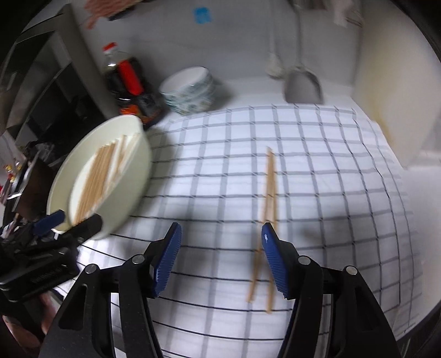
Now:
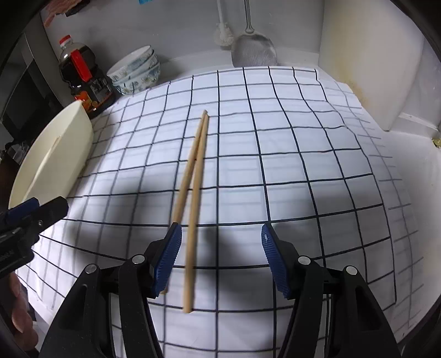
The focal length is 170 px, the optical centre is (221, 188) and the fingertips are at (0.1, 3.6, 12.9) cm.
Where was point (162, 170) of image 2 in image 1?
[239, 202]
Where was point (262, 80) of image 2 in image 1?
[312, 119]
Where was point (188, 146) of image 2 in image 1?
[258, 181]
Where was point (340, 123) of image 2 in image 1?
[372, 165]
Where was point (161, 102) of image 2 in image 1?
[223, 131]
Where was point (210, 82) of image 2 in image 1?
[269, 117]
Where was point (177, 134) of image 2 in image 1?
[247, 168]
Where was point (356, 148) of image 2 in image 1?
[382, 188]
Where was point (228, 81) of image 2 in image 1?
[284, 118]
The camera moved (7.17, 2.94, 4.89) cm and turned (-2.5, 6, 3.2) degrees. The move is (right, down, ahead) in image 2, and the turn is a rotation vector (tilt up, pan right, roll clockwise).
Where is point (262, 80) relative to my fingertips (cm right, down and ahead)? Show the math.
Same point in image 1: (312, 119)
Lens distortion: too large to triangulate
Depth ~ 24.9 cm
Right of the camera ~ 7.2 cm
Down from the camera ~ -18.9 cm
From the fingertips = (right, down, depth) - fingertips = (7.2, -18.9, 24.9) - (0.1, 3.6, 12.9) = (7.1, -22.5, 12.0) cm
If I closed now, would that point be between the fingertips? no
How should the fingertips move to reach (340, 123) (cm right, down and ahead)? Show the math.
Same point in image 1: (372, 165)
Lens distortion: too large to triangulate
Depth ~ 18.8 cm
Right of the camera ~ 17.2 cm
Down from the camera ~ -9.4 cm
From the fingertips = (right, down, depth) - fingertips = (17.2, -9.4, 18.8) - (0.1, 3.6, 12.9) = (17.1, -13.0, 5.9) cm
If I closed now, would that point be between the fingertips? no
